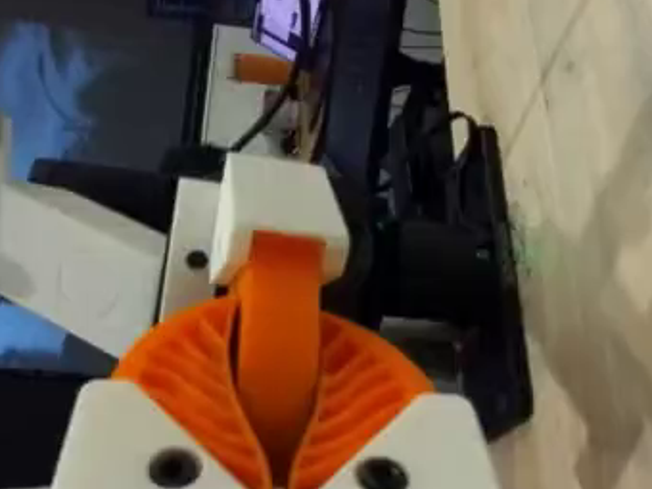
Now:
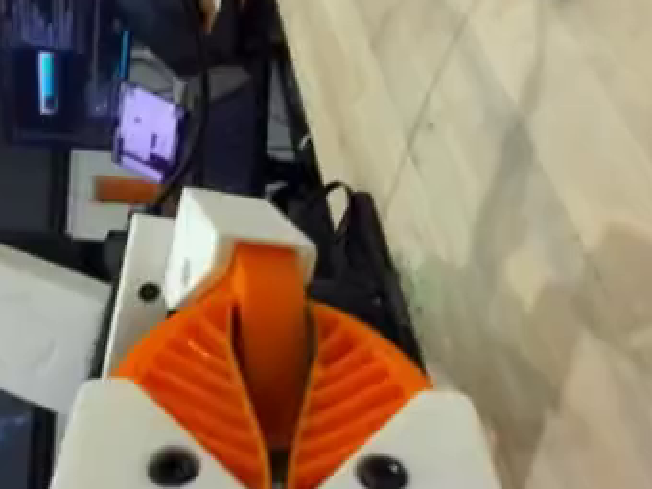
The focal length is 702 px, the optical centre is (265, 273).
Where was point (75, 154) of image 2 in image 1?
[217, 29]
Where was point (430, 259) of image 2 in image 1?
[547, 219]
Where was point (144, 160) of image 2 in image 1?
[283, 39]
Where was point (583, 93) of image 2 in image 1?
out of view
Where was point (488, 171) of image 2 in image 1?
[625, 133]
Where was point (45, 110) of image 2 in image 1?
out of view
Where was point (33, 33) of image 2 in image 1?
out of view
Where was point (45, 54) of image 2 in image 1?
out of view
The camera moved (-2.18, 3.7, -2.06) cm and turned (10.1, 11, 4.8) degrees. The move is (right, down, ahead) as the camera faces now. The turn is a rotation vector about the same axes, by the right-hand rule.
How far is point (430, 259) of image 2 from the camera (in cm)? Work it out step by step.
Match in image 1: (547, 219)
Lens distortion: small
With the camera's turn undone = (547, 219) rotated by (-10.1, -11, -4.8) degrees = (400, 326)
Shift in y = 326 − 259 = 67 px
Pixels from centre = 326 − 273 = 53 px
Depth = (focal length × move down − pixels from centre × move ahead) ÷ shift = (702 × 3.7 − 53 × (-2.06)) ÷ 67 = (2597.4 − (-109.18)) ÷ 67 = 2706.58 ÷ 67 = 40.4 cm
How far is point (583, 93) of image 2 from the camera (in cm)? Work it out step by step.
Match in image 1: out of view, so can't triangulate
Depth by eye ≈ 29.2 cm
